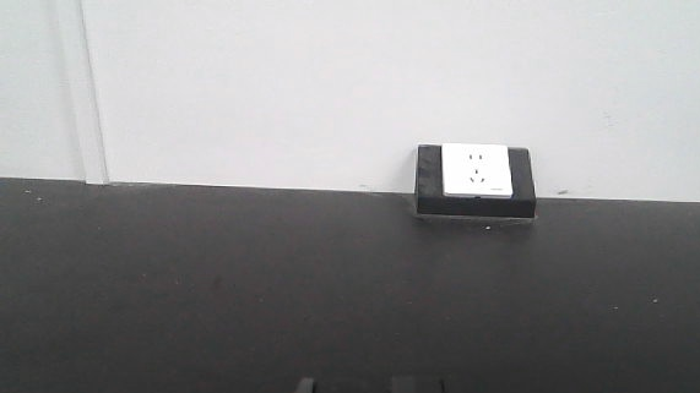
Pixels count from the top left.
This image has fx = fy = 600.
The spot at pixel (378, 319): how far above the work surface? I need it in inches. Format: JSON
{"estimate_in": 0.0}
